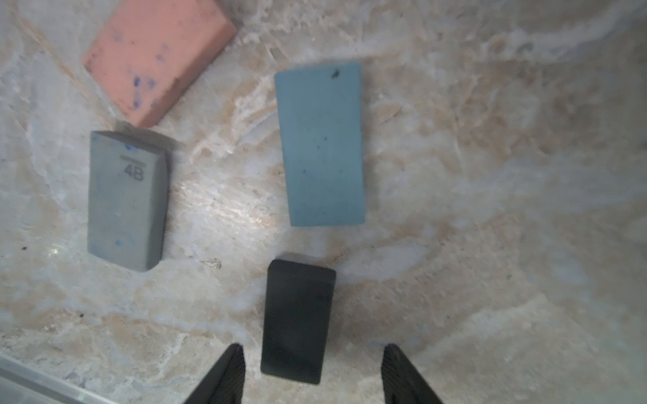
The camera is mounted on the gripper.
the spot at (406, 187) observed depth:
3.5 inches
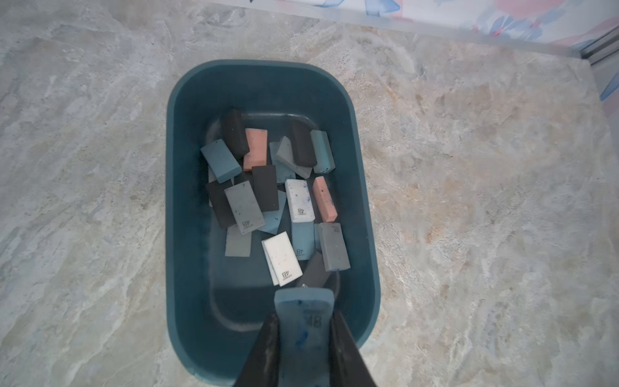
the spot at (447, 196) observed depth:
11.4 inches
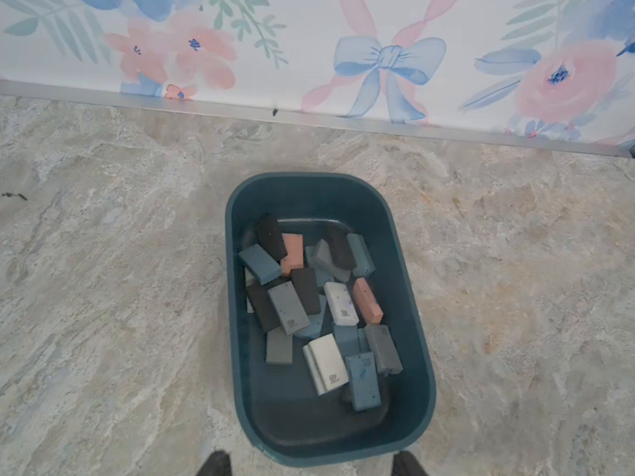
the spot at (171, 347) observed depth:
13.1 inches
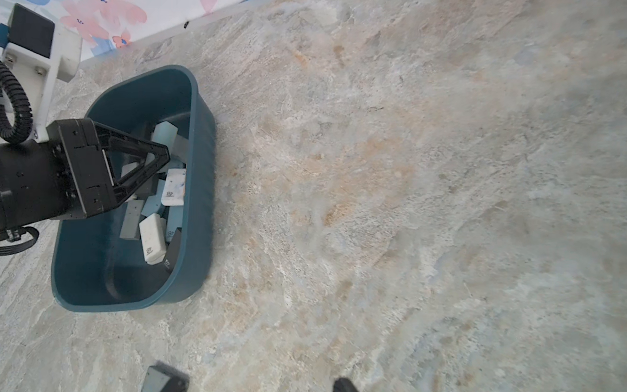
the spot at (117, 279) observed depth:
12.9 inches
